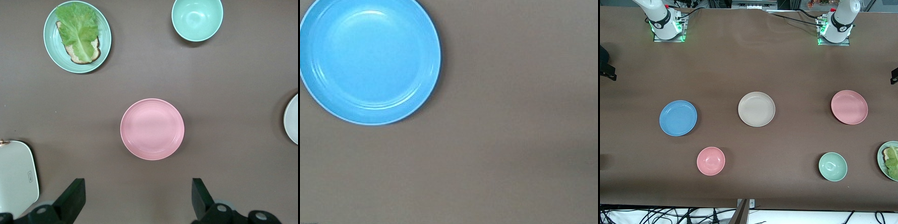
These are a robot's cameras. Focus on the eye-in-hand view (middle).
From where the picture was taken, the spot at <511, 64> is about 55.4 cm away.
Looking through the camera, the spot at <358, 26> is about 54.5 cm away.
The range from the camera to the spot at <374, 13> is 54.0 cm.
